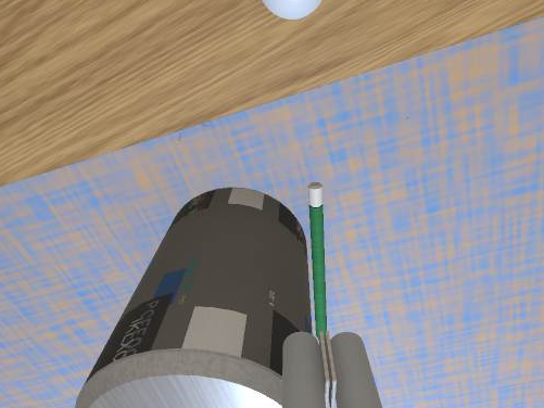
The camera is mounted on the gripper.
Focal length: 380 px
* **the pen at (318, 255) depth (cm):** 20
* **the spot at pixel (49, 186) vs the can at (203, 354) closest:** can at (203, 354)
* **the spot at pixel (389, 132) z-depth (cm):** 18
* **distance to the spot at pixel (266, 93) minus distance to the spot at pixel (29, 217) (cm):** -3
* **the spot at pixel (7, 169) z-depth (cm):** 19
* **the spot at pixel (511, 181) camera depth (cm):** 18
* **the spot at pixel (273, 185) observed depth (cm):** 19
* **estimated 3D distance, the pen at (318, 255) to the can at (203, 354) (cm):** 11
